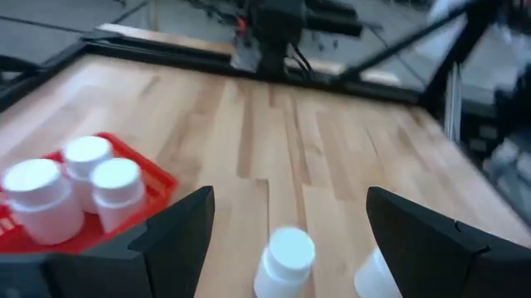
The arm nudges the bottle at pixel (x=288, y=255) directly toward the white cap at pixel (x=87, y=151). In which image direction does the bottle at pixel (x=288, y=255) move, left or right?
left
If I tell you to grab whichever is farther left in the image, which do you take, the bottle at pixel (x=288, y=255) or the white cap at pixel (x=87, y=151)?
the white cap
